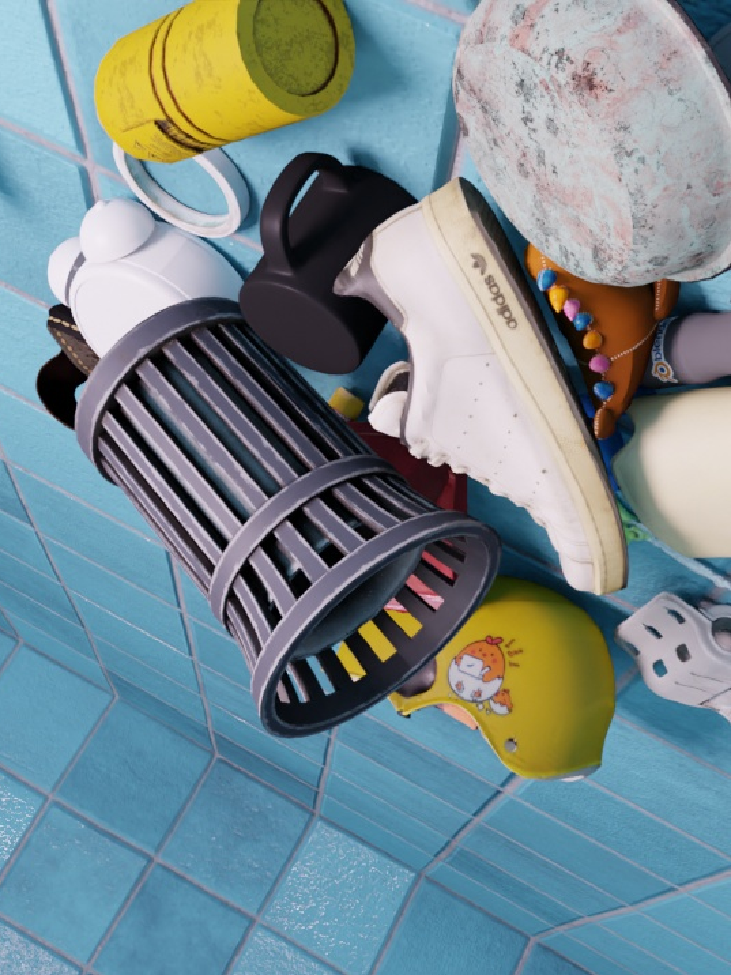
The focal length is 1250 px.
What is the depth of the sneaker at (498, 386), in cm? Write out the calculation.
Opposite edges: (421, 198), (606, 594)
Actual size across the view ≈ 22.8 cm
Size in pixels = sqrt((606 - 421)^2 + (594 - 198)^2) = 437 px
Depth = focal length * actual size / size in pixels = 1250 * 22.8 / 437 = 65.2 cm
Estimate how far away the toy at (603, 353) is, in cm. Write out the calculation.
Opposite edges: (529, 243), (605, 438)
Actual size across the view ≈ 10.1 cm
Size in pixels = sqrt((605 - 529)^2 + (438 - 243)^2) = 209 px
Depth = focal length * actual size / size in pixels = 1250 * 10.1 / 209 = 60.4 cm
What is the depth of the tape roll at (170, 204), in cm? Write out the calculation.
Opposite edges: (126, 183), (248, 187)
Actual size across the view ≈ 7.6 cm
Size in pixels = sqrt((248 - 126)^2 + (187 - 183)^2) = 122 px
Depth = focal length * actual size / size in pixels = 1250 * 7.6 / 122 = 77.9 cm
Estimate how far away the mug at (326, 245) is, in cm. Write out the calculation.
Opposite edges: (349, 164), (298, 364)
Actual size across the view ≈ 11.3 cm
Size in pixels = sqrt((349 - 298)^2 + (364 - 164)^2) = 206 px
Depth = focal length * actual size / size in pixels = 1250 * 11.3 / 206 = 68.6 cm
